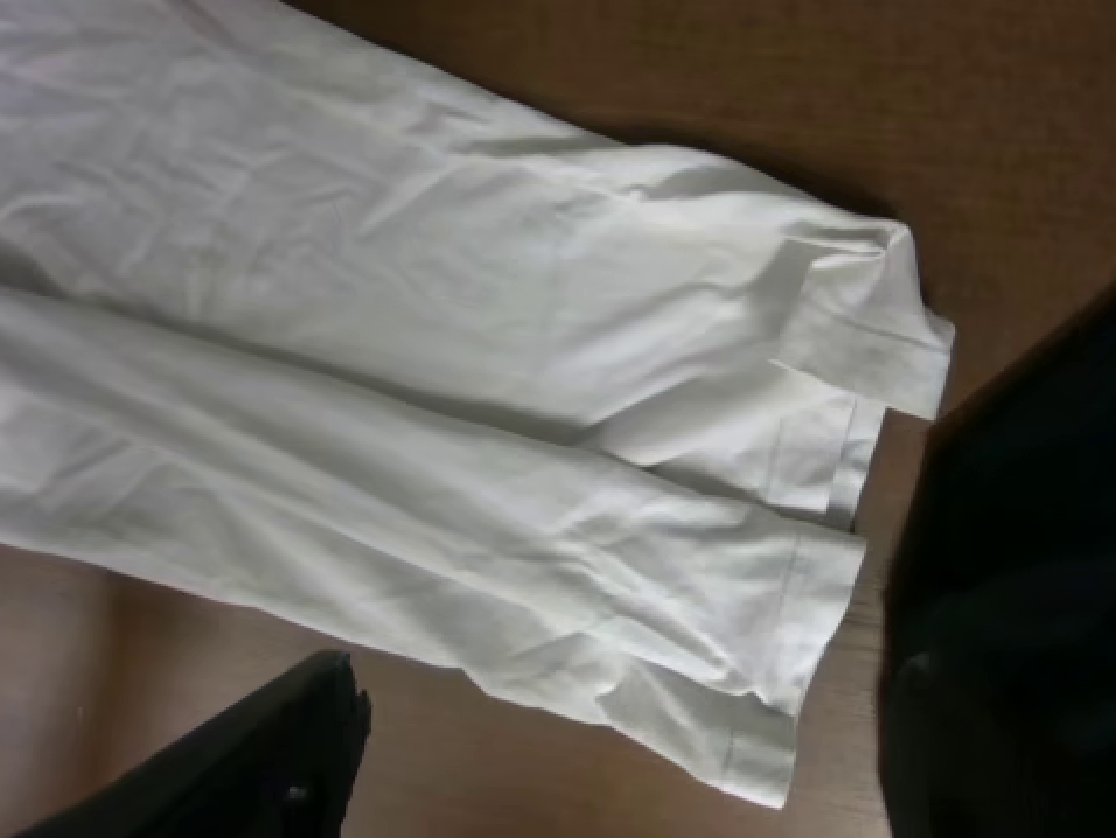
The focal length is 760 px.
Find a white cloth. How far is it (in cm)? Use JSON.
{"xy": [388, 360], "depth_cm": 32.7}
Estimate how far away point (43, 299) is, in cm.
35.1
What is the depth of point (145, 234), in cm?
33.9
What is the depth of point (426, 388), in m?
0.326
